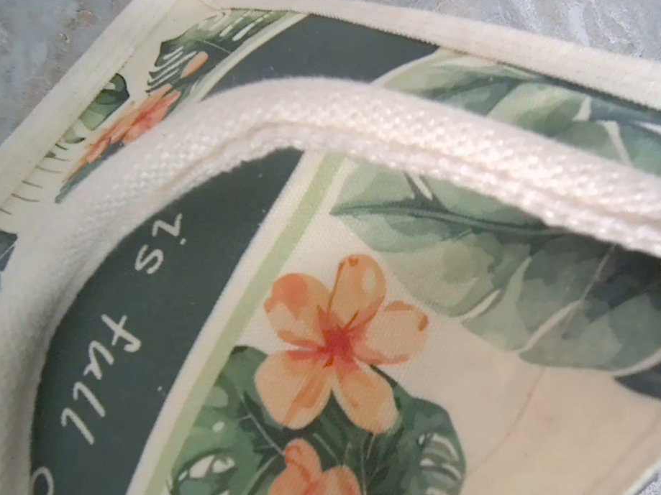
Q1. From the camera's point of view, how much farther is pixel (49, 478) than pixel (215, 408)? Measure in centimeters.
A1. 2.3 cm

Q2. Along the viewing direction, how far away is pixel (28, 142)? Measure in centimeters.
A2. 31.4 cm

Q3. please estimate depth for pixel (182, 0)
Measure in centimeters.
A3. 34.5 cm

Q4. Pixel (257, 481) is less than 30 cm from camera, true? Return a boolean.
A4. True

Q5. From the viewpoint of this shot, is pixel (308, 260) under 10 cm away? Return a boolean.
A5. False

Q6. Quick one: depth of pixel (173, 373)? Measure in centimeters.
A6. 15.5 cm

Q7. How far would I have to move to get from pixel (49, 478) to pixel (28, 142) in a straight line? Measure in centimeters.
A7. 20.9 cm

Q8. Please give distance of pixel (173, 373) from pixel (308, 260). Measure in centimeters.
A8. 5.3 cm

